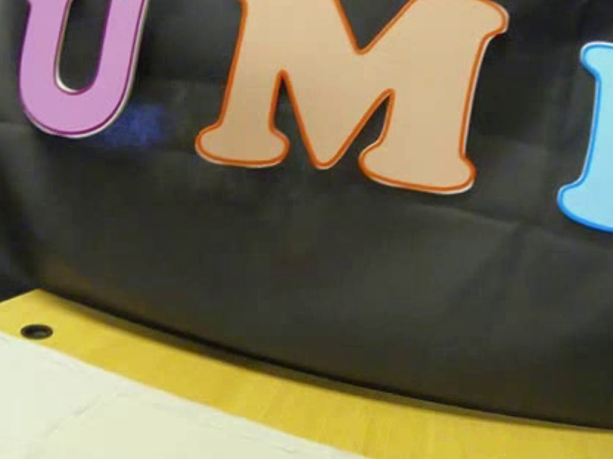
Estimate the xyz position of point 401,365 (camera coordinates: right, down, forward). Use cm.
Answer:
(12.4, 20.5, 59.4)

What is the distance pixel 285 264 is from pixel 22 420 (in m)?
0.385

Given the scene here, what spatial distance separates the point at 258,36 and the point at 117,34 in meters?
0.192

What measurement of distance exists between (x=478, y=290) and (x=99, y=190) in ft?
1.753

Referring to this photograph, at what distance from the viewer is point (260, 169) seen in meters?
0.580

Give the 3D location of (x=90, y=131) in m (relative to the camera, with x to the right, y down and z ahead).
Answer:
(-0.296, -0.156, 0.589)

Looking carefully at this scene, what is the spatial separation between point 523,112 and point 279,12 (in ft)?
1.090

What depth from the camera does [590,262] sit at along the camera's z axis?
52.1 centimetres

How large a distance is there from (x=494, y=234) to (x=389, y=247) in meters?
0.131

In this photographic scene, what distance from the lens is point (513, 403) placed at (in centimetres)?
57.2

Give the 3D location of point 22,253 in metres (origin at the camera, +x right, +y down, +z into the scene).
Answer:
(-0.487, 0.032, 0.704)

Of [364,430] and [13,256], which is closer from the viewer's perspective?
[364,430]

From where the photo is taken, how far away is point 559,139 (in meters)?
0.524

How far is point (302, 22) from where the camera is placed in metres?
0.530

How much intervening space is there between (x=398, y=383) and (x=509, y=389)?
15.5 cm

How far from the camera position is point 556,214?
529 mm

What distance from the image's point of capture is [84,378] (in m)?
0.515

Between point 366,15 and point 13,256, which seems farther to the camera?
point 13,256

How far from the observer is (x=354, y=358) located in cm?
60.9

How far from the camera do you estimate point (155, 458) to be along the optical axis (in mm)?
398

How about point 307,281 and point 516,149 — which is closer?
point 516,149
